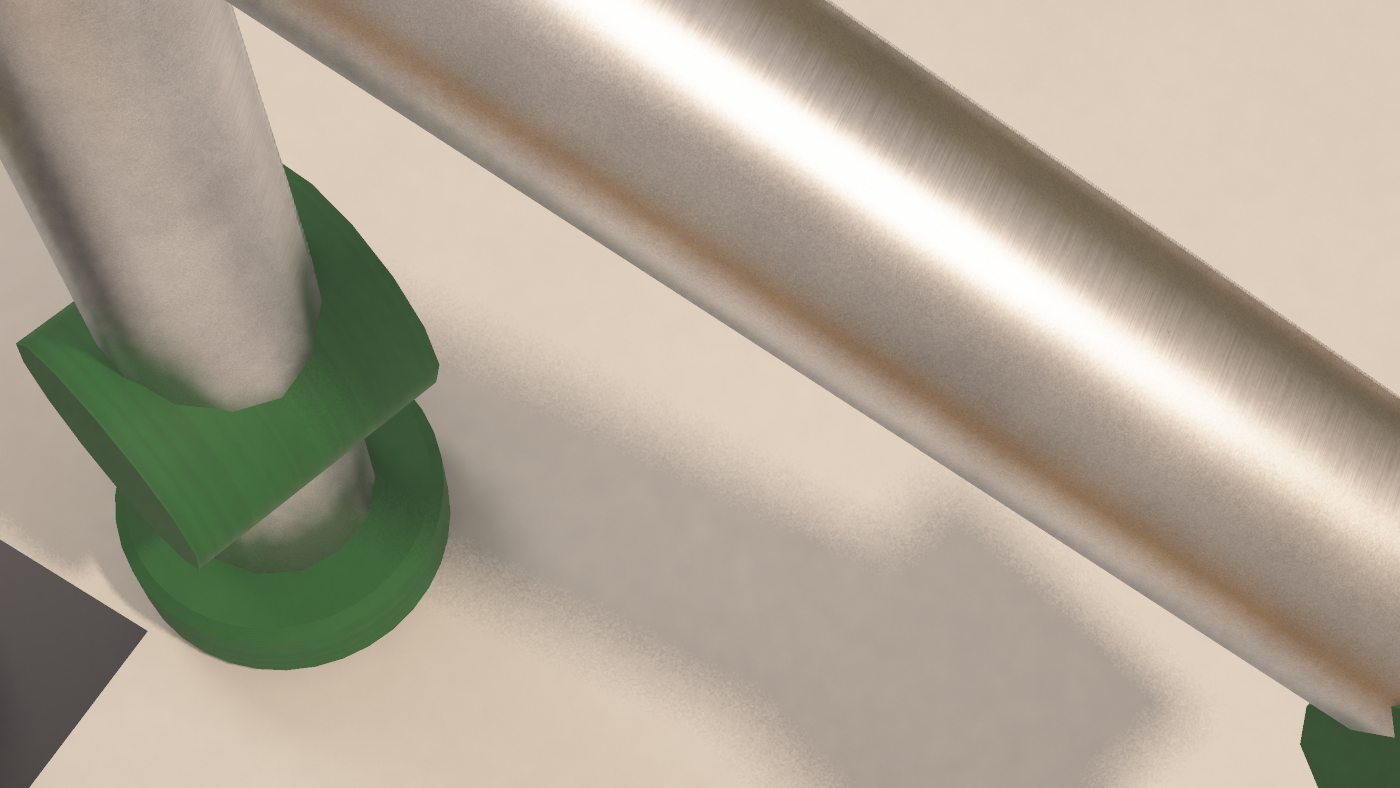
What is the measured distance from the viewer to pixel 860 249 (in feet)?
1.393

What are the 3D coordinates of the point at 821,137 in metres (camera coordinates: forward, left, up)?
(0.420, -0.023, 0.048)

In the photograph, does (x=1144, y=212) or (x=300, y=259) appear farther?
(x=1144, y=212)

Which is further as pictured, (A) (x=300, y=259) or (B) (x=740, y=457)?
(B) (x=740, y=457)

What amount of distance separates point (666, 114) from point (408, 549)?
36.9 cm

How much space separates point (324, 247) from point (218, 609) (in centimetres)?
15.6

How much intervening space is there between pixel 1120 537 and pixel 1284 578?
0.110 ft

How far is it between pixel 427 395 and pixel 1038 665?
0.785 ft

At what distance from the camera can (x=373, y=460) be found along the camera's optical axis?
77.0 cm

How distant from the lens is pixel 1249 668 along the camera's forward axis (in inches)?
30.75

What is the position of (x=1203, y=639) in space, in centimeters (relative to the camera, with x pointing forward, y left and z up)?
(78.5, -17.6, -8.6)

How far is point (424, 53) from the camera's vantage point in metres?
0.413

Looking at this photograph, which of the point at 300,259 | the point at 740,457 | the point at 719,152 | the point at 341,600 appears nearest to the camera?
the point at 719,152

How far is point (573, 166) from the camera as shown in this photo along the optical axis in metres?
0.423

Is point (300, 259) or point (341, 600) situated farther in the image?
point (341, 600)

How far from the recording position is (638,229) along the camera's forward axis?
1.414 feet

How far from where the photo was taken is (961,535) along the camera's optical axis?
80.0 centimetres

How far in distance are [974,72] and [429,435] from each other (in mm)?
268

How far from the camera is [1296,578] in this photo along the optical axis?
453 millimetres

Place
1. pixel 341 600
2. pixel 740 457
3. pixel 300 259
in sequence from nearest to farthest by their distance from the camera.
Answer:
pixel 300 259, pixel 341 600, pixel 740 457

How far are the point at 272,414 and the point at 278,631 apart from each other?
0.401 ft

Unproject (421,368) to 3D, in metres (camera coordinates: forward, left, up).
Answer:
(0.677, 0.084, 0.008)

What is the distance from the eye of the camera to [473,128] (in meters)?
0.424
